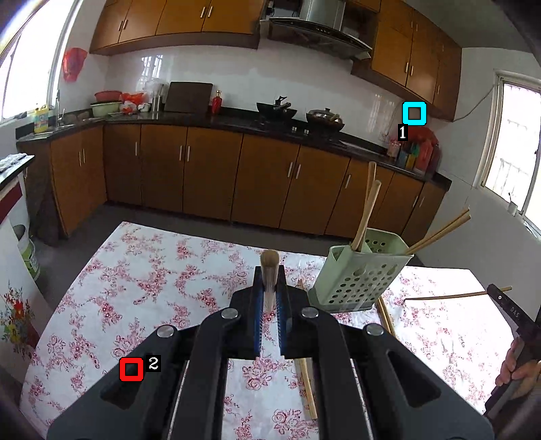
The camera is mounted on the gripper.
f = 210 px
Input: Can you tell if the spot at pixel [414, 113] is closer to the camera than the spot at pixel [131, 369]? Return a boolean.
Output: false
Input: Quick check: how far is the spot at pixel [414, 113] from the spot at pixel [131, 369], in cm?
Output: about 253 centimeters
